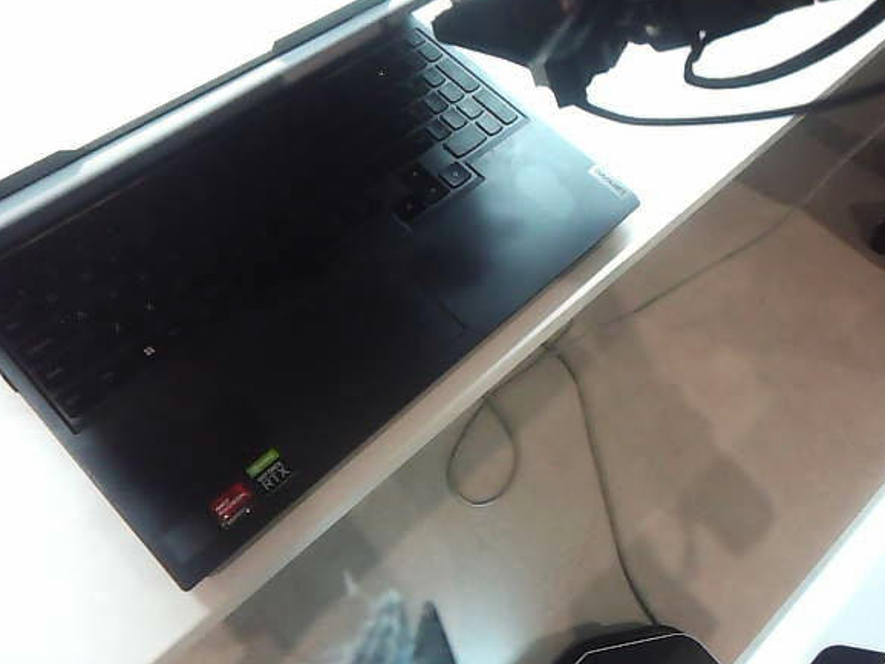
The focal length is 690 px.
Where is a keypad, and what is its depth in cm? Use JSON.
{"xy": [201, 271], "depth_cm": 39.7}
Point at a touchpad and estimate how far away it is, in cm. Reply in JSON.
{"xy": [354, 340], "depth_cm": 39.0}
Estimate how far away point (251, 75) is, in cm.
49.7
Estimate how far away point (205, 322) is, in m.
0.383
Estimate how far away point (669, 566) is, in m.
1.147
